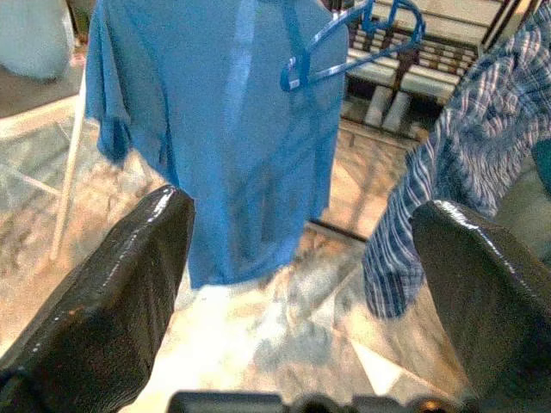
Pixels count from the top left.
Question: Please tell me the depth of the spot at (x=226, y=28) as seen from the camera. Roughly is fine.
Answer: About 45 cm

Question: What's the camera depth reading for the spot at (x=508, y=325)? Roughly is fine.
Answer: About 6 cm

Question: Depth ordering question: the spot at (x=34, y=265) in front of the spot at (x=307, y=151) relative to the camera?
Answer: No

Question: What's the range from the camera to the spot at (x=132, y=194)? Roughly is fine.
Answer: About 110 cm

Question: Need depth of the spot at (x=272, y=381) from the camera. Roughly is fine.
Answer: About 75 cm

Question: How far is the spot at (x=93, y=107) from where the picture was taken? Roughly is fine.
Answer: About 42 cm

